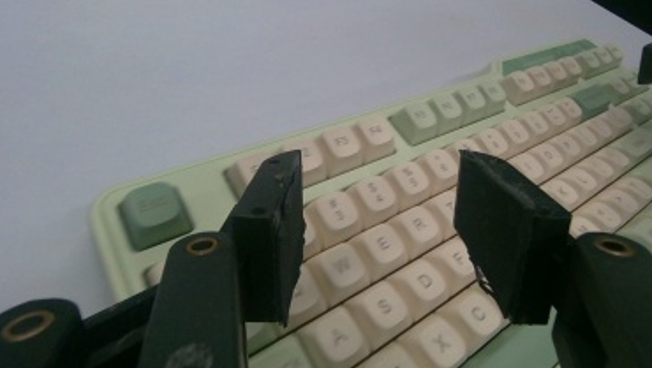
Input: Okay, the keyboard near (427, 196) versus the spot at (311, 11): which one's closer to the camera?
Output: the keyboard near (427, 196)
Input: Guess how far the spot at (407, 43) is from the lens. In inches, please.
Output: about 11.8 inches
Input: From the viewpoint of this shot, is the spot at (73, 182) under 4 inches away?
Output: no
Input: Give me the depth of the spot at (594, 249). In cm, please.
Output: about 6.5 centimetres
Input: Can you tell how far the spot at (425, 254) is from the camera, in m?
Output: about 0.145 metres
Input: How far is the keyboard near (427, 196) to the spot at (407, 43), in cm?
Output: about 18.4 centimetres
